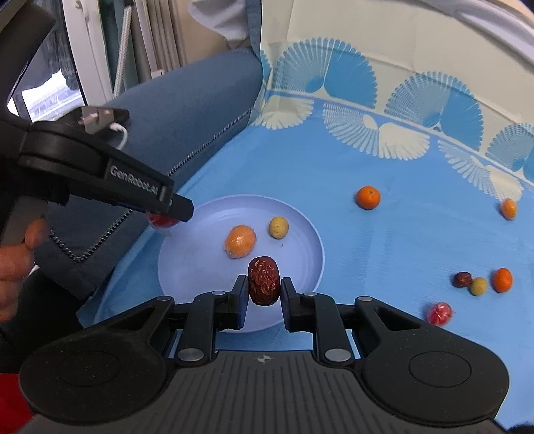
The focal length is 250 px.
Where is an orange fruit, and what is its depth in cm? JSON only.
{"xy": [239, 240], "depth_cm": 30.2}
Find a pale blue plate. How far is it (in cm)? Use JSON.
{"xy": [187, 267], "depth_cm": 30.5}
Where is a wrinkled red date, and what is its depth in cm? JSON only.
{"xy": [264, 280], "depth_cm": 12.4}
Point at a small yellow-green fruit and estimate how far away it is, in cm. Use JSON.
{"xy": [279, 227], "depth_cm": 32.7}
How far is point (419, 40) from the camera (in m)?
0.383
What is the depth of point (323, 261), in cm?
28.0
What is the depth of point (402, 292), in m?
0.274
